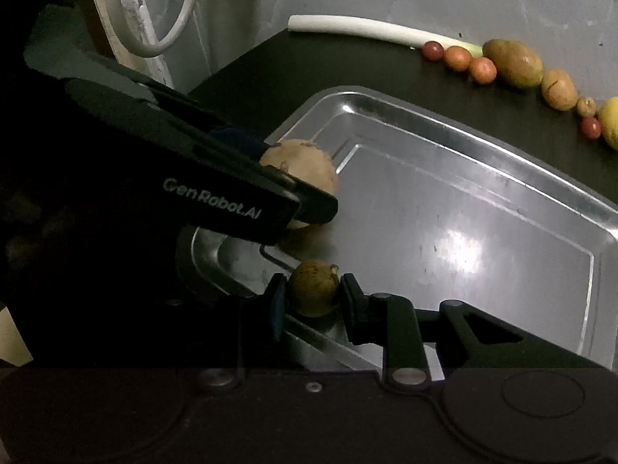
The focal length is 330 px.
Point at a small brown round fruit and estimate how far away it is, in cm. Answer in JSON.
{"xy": [313, 287], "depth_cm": 13.1}
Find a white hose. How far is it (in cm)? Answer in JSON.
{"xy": [182, 20], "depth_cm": 40.6}
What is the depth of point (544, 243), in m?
0.18
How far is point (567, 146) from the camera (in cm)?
23.8
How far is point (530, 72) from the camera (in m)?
0.25
